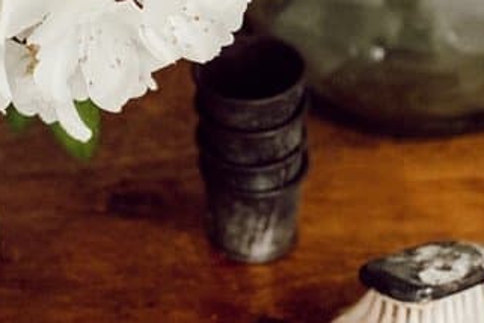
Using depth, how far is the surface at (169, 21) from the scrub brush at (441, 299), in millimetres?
259 millimetres
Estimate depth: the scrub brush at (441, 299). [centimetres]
131.9 centimetres
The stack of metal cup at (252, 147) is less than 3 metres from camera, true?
yes
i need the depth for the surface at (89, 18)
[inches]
45.4 inches
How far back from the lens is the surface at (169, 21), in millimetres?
1174 millimetres
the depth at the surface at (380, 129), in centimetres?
149.9 centimetres
